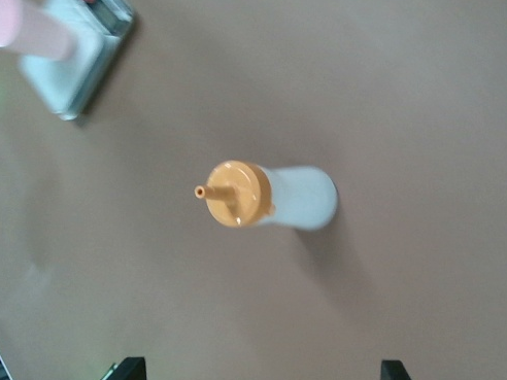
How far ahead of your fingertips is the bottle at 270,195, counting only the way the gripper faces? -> 6.7 inches in the pointing direction.
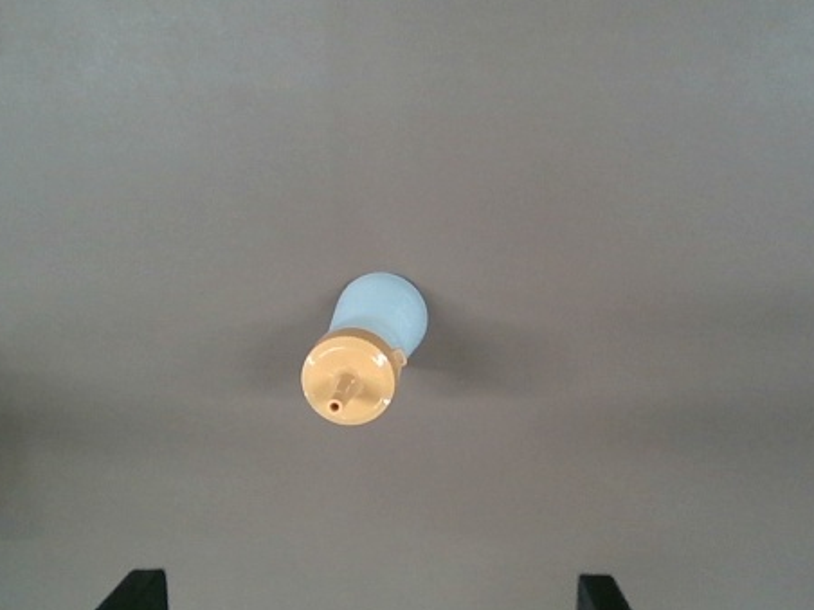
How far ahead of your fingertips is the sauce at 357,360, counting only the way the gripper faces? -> 8.8 inches in the pointing direction.
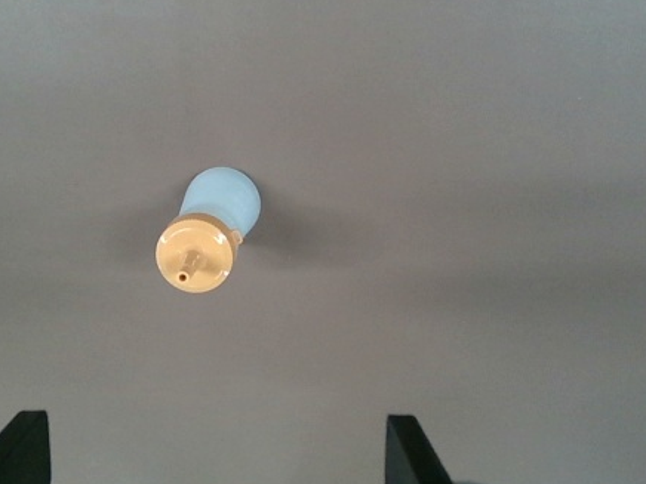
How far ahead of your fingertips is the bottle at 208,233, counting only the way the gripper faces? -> 8.8 inches in the pointing direction.
